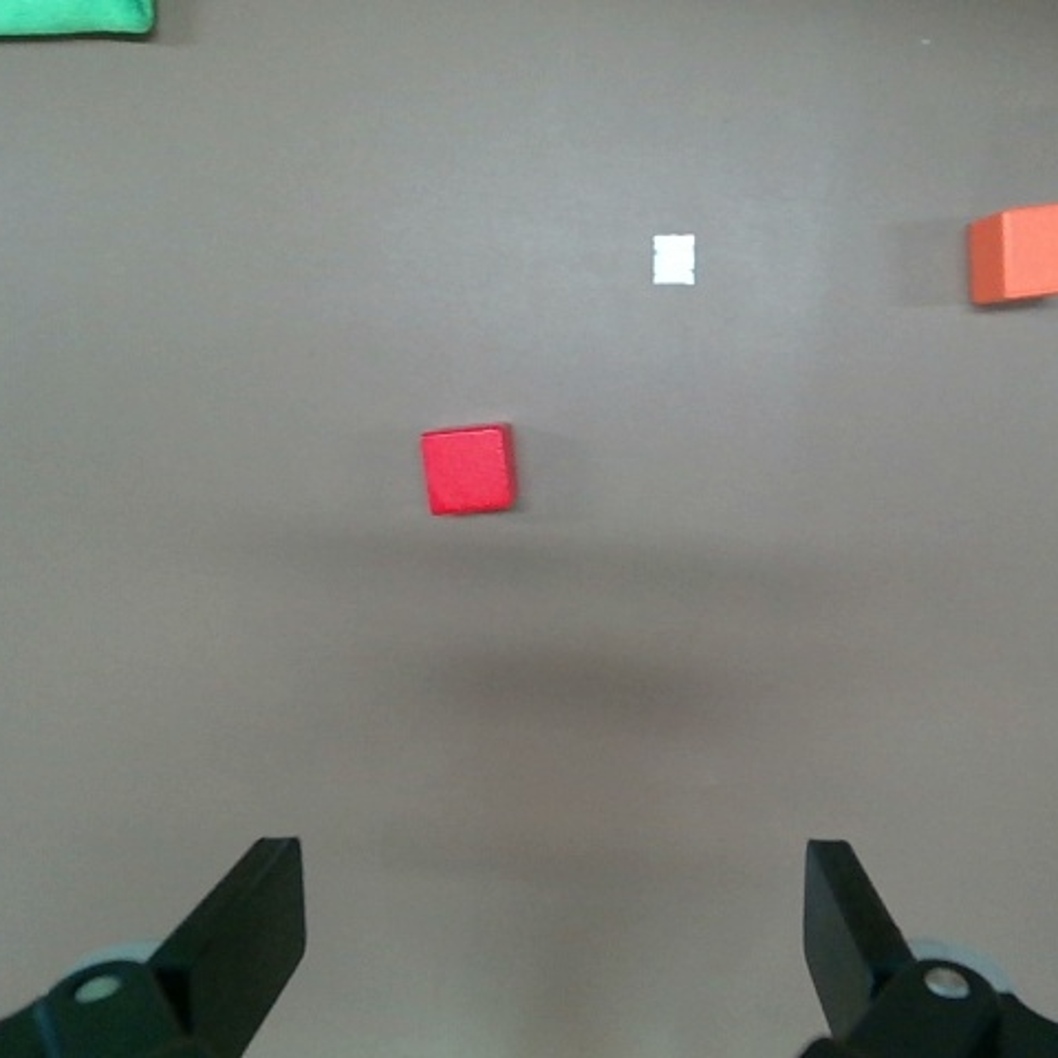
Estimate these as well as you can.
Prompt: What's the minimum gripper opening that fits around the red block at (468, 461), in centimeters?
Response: Approximately 5.1 cm.

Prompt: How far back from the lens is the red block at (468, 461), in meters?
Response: Close to 0.509 m.

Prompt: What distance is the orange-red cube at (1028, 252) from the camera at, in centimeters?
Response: It's roughly 48.7 cm from the lens.

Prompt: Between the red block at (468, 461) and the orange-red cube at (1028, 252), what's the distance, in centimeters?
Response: Close to 34.6 cm.

